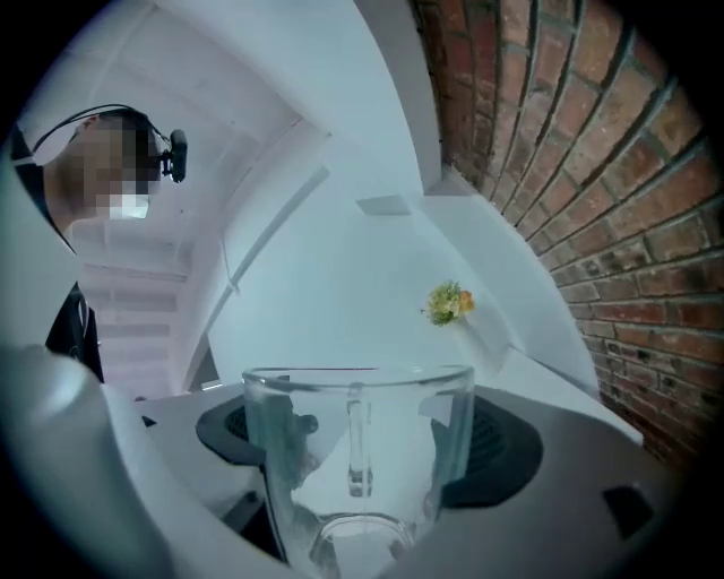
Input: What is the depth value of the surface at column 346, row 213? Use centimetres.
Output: 89.6 centimetres
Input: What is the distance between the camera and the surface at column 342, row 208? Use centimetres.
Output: 91.0 centimetres
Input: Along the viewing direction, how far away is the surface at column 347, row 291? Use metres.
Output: 0.851 metres
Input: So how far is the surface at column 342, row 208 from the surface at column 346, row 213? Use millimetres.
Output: 48 millimetres
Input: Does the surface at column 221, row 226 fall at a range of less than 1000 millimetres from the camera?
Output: nope
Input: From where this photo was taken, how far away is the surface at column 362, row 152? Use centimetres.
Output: 70.6 centimetres
